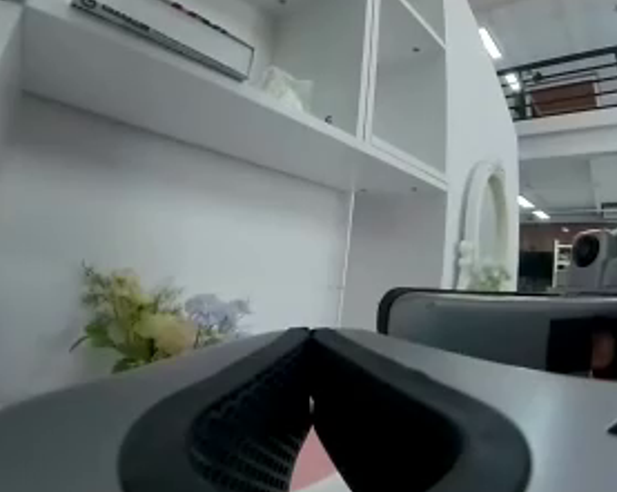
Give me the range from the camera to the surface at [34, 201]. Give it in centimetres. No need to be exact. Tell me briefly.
Seen from the camera, the surface at [34, 201] lies at a depth of 36 cm.
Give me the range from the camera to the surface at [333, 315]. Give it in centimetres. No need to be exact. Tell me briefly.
Seen from the camera, the surface at [333, 315] lies at a depth of 79 cm.
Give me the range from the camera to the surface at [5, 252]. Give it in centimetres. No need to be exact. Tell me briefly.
Seen from the camera, the surface at [5, 252] lies at a depth of 34 cm.
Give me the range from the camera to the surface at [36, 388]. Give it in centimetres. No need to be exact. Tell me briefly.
Seen from the camera, the surface at [36, 388] lies at a depth of 38 cm.
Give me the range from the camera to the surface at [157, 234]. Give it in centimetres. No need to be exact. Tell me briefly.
Seen from the camera, the surface at [157, 234] lies at a depth of 48 cm.
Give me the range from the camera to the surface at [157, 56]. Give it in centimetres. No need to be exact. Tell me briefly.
Seen from the camera, the surface at [157, 56] lies at a depth of 24 cm.
